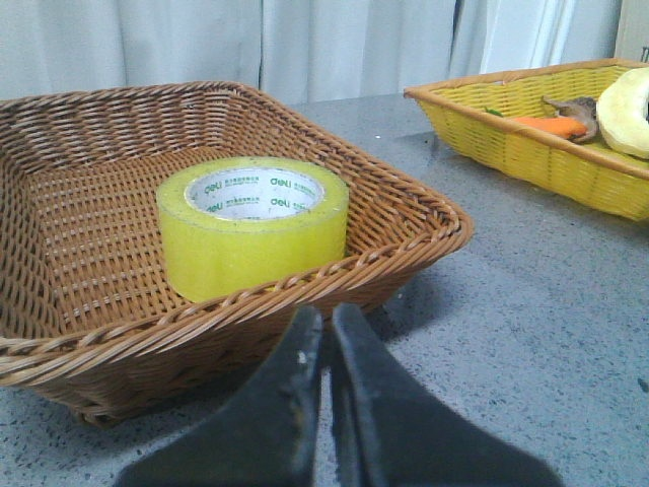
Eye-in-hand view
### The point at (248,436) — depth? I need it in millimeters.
64 mm

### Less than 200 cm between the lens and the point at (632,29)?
Yep

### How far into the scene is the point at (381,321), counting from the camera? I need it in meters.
0.296 m

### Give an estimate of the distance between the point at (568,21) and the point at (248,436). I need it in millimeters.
961 mm

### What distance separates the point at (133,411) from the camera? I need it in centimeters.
22.3 cm

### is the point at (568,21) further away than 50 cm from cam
Yep

